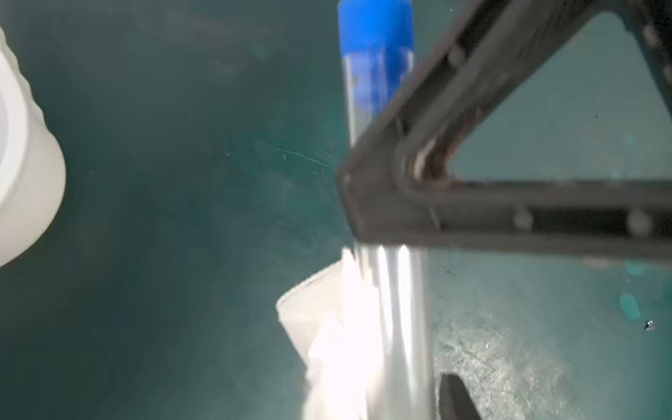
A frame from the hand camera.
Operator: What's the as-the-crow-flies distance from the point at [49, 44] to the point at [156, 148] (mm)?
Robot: About 79 millimetres apart.
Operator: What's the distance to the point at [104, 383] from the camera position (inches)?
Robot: It's 8.5 inches away.
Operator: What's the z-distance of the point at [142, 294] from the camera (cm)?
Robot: About 22.5 centimetres from the camera.
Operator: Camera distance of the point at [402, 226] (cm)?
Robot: Around 7.6 centimetres.
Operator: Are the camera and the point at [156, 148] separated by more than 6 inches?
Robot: yes
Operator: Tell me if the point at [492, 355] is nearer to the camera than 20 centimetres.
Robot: no
